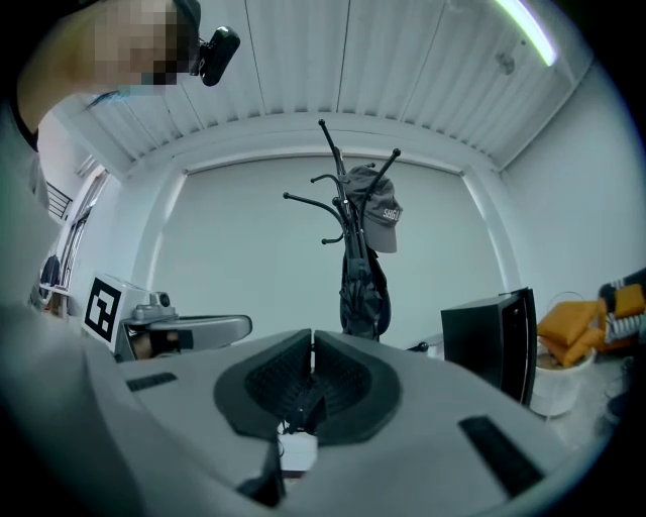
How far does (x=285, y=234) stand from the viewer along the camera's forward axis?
1106 millimetres

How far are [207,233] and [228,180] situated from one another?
1.920 ft

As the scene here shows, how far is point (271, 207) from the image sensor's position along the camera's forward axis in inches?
46.25

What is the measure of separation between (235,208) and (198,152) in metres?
0.925

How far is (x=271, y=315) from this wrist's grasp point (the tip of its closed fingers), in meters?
0.932

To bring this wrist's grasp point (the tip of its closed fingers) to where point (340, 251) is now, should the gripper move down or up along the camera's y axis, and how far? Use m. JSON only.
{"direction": "up", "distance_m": 0.105}

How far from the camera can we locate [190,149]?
1.157 meters

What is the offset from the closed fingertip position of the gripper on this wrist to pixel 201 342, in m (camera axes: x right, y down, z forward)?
(-0.110, 0.032, 0.015)

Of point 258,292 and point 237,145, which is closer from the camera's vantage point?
point 258,292

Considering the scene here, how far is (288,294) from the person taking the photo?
98.0 cm

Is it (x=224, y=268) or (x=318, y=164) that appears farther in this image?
(x=318, y=164)

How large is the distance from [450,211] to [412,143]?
2.791ft

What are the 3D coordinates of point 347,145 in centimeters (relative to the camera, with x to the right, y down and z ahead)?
(30.7, -113.7, 131.3)

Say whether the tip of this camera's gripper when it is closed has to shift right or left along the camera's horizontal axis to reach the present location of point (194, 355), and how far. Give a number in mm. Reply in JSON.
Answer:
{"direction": "left", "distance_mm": 52}

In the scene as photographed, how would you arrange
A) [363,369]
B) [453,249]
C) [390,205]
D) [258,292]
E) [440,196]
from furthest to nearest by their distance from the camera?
[440,196]
[453,249]
[258,292]
[390,205]
[363,369]

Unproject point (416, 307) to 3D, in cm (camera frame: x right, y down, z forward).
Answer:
(71.8, 34.9, 96.7)

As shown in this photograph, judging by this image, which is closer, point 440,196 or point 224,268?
point 224,268

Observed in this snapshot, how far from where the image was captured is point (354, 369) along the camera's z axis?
70 mm

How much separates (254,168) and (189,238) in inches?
35.29

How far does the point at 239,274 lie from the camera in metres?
1.005

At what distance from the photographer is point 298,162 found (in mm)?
1342

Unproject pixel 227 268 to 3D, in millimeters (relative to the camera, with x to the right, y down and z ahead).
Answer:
(-646, 64, 1014)

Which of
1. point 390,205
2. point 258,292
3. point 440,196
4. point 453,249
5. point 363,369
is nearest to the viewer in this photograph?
point 363,369

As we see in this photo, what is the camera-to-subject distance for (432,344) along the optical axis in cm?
88.2

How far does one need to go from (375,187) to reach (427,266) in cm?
100.8

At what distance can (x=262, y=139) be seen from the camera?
48.53 inches

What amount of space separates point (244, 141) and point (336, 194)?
1.081 meters
